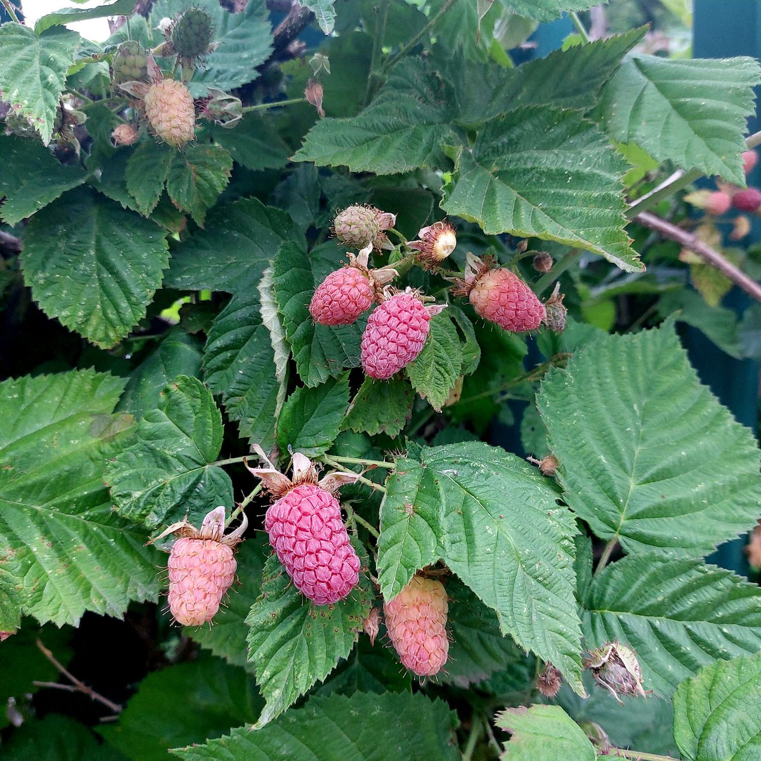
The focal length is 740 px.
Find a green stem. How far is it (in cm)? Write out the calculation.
Pixel: (364, 461)
Edges: (330, 457), (396, 467)
Span in the image = √((396 - 330)² + (467 - 457)²) = 67 px
Real span ≈ 2.2 cm
Depth = focal length · real span / span in the image = 740 · 2.2 / 67 = 24.3 cm
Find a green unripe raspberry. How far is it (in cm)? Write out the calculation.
Pixel: (191, 33)
Edges: (186, 58), (197, 7)
Span in the image = √((197 - 186)² + (58 - 7)²) = 52 px
Real span ≈ 1.9 cm
Depth = focal length · real span / span in the image = 740 · 1.9 / 52 = 27.0 cm
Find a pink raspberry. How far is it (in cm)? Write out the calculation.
Pixel: (312, 543)
Edges: (292, 489), (337, 600)
Span in the image = √((337 - 292)² + (600 - 489)²) = 120 px
Real span ≈ 3.5 cm
Depth = focal length · real span / span in the image = 740 · 3.5 / 120 = 21.6 cm
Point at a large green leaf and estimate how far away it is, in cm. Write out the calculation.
Pixel: (487, 540)
Edges: (400, 458), (581, 634)
Span in the image = √((581 - 400)² + (634 - 458)²) = 252 px
Real span ≈ 8.1 cm
Depth = focal length · real span / span in the image = 740 · 8.1 / 252 = 23.8 cm
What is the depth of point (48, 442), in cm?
27.0
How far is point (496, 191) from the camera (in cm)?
26.5
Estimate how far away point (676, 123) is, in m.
0.28
